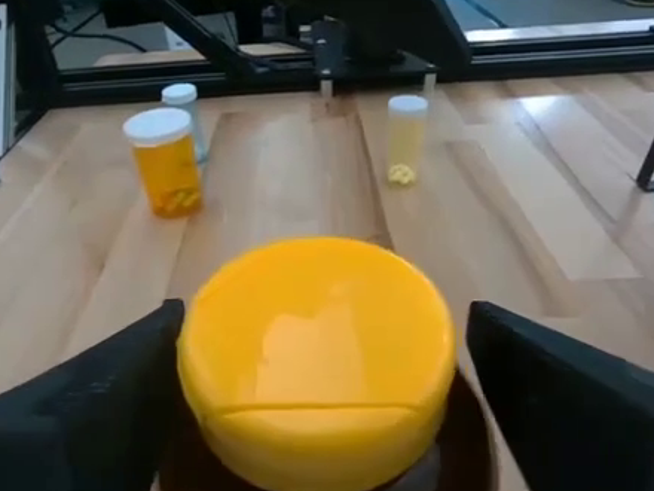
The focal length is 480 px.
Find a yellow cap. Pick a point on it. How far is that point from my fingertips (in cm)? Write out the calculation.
Where the fingertips would meet: pixel (336, 317), depth ~ 10.9 cm
Yellow cap: pixel (317, 356), depth ~ 7.5 cm
Ahead = object depth - fingertip depth = 7.5 - 10.9 = -3.4 cm
Right of the fingertips ~ -0.6 cm
Down from the fingertips ~ 0.0 cm
Straight-line distance = sqrt(ahead**2 + right**2 + down**2) = sqrt((-3.4)**2 + (-0.6)**2 + 0.0**2) = 3.5 cm
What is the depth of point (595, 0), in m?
3.603
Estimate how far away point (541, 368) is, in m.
0.080
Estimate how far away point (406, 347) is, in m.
0.076
